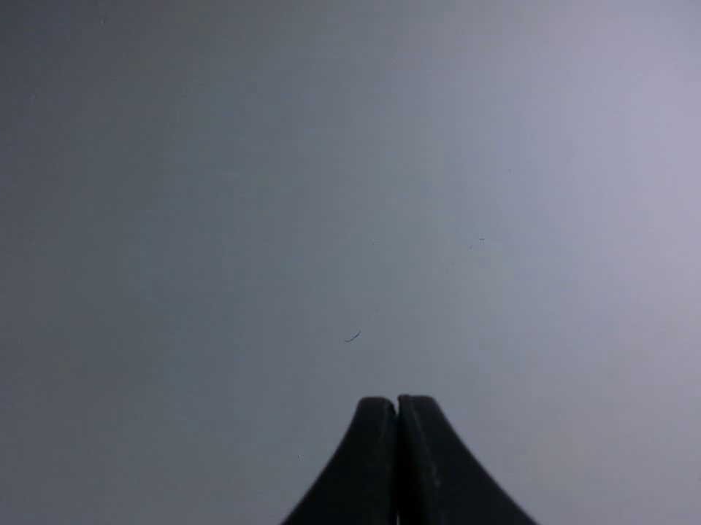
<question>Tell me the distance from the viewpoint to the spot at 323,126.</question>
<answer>39.1 centimeters</answer>
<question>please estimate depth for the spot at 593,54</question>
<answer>43.4 centimeters</answer>
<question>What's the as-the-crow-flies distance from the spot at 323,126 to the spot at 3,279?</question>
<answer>19.0 centimeters</answer>
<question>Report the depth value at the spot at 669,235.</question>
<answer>41.3 centimeters</answer>
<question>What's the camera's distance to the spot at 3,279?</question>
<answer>34.8 centimeters</answer>
